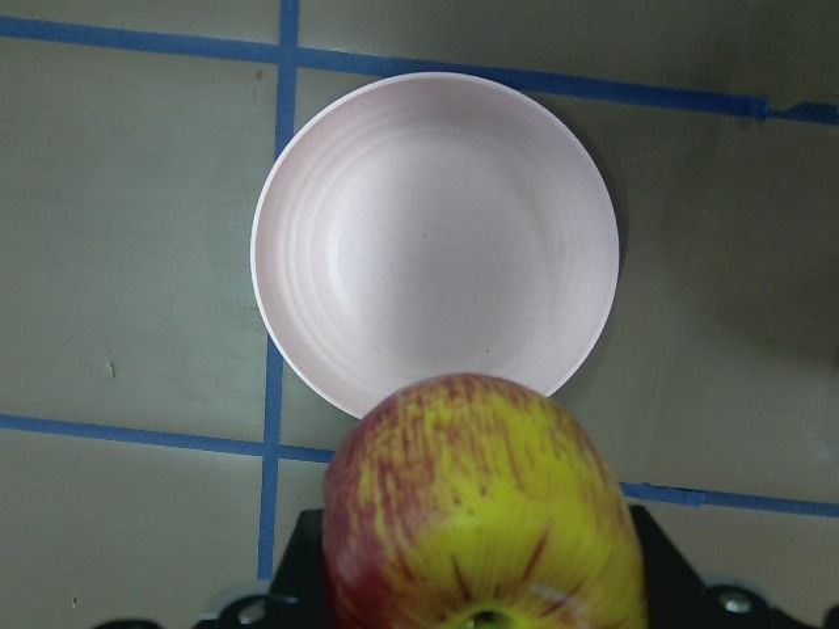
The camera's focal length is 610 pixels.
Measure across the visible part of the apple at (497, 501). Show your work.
Real span ≈ 6.7 cm
Opposite edges: (325, 501), (624, 501)
Span in pixels = 624 - 325 = 299 px
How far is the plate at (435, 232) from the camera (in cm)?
32.8
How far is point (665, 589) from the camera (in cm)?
11.9
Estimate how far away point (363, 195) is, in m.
0.342
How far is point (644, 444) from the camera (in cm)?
38.5
